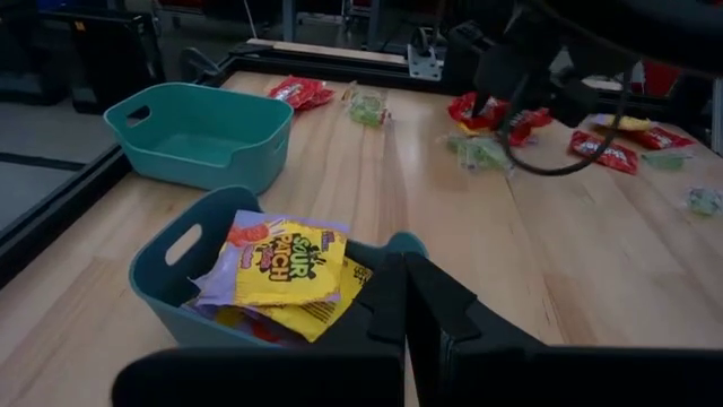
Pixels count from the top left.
camera to point 655,204 distance pls
I need it in inches.
It's 16 inches away.
Distance of point 148,226 from the lens in inches?
About 12 inches.
Let me know the depth of point 696,211. I need it in inches.
It's about 16 inches away.
What is the depth value of point 167,297 in inches?
Around 8 inches.
